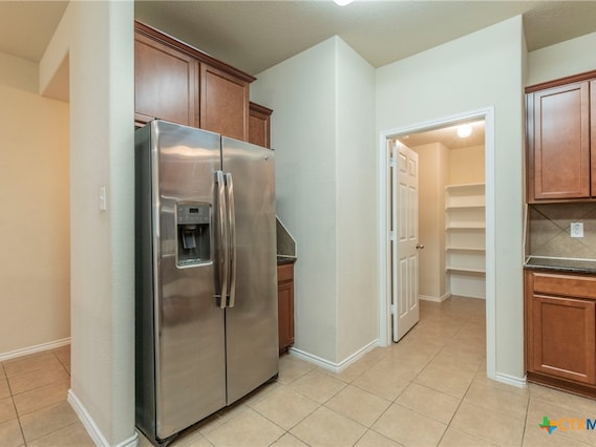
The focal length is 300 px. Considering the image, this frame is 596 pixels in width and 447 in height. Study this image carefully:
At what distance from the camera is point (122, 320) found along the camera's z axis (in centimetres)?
162

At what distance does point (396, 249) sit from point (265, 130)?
1.77 meters

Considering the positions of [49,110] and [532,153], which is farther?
[49,110]

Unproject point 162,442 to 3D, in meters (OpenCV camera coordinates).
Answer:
(-0.75, 1.21, 1.66)

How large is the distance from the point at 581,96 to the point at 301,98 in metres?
2.14

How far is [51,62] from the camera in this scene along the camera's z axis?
8.41 ft

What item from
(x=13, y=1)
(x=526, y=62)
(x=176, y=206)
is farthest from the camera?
(x=526, y=62)

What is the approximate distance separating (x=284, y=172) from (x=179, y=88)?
1.15m

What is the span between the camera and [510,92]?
234cm

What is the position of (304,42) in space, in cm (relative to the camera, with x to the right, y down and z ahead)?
(6, -157, 263)

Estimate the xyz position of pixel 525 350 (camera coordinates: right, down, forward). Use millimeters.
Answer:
(1728, 971, 2336)

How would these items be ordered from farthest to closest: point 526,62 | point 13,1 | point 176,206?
point 526,62 > point 13,1 > point 176,206

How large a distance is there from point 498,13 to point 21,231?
449 centimetres

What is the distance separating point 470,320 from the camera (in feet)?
12.5

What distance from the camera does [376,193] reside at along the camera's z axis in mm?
3066

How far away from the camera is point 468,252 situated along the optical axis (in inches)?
199

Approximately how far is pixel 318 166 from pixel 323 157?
0.09 m

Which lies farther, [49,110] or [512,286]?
[49,110]

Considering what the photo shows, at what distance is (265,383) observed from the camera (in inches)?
91.0

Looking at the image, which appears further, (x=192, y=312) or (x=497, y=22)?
(x=497, y=22)

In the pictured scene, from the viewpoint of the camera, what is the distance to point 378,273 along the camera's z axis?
3.07 metres

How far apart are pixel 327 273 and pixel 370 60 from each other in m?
2.09

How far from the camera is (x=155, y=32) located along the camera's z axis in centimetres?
200
